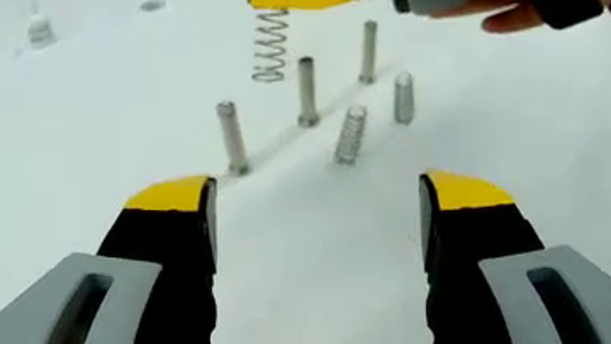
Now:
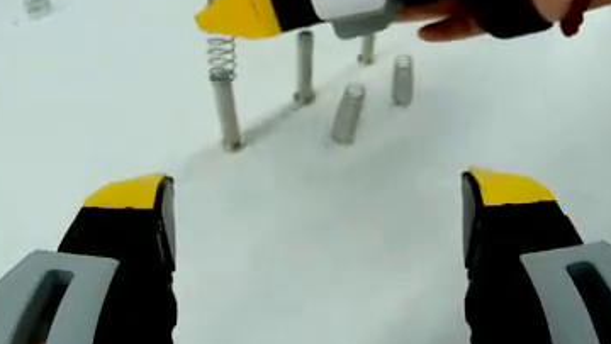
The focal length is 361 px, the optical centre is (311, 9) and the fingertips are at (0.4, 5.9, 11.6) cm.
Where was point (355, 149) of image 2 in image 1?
[360, 168]
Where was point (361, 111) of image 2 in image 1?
[363, 130]
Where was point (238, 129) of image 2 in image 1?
[245, 154]
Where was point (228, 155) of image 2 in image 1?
[236, 179]
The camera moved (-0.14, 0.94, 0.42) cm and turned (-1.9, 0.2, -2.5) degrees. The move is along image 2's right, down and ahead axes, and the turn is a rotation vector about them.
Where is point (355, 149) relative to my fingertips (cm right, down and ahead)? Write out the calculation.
In image 1: (360, 168)
Lens distortion: too large to triangulate
Estimated depth ≈ 22.7 cm
Right of the camera ≈ 3.0 cm
Down from the camera ≈ 9.4 cm
From the fingertips = (right, down, depth) − fingertips = (3.0, 9.4, 22.7) − (0.4, 5.9, 11.6) = (2.6, 3.5, 11.1) cm
Would closing now pinch that exact spot? no
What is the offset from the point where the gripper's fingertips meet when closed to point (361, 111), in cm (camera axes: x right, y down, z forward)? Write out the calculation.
In image 1: (363, 130)
Lens distortion: small
With the camera's turn undone = (363, 130) rotated by (1.9, -0.2, 2.5) degrees = (356, 119)
Shift in y = 119 − 111 = 8 px, too small to triangulate
Estimated depth ≈ 26.0 cm
Right of the camera ≈ 3.7 cm
Down from the camera ≈ 7.6 cm
From the fingertips = (right, down, depth) − fingertips = (3.7, 7.6, 26.0) − (0.4, 5.9, 11.6) = (3.3, 1.7, 14.4) cm
Would closing now pinch that exact spot? no
